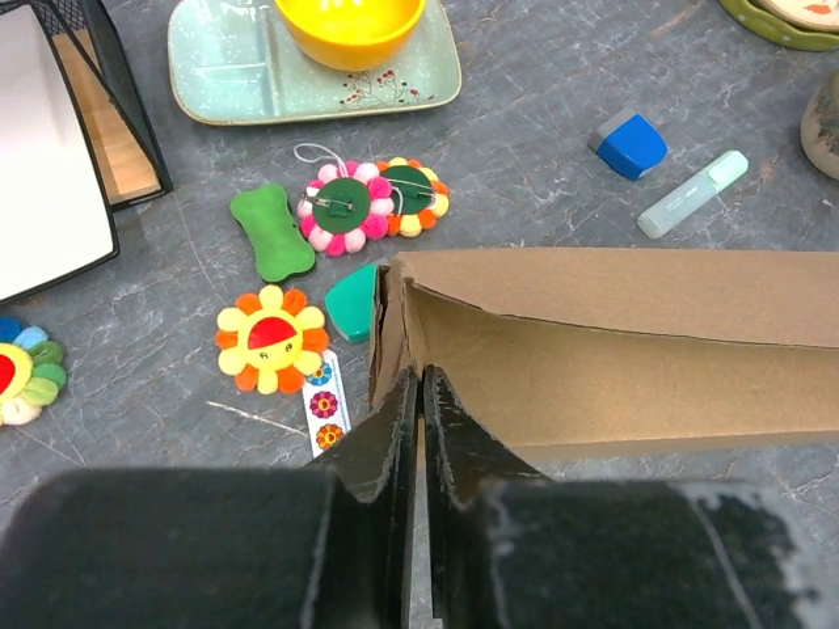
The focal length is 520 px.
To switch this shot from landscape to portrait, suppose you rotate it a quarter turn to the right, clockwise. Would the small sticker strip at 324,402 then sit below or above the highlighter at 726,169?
above
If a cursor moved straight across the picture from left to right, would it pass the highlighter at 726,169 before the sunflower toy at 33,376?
no
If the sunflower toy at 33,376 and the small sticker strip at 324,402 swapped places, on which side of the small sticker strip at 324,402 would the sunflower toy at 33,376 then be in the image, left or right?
right
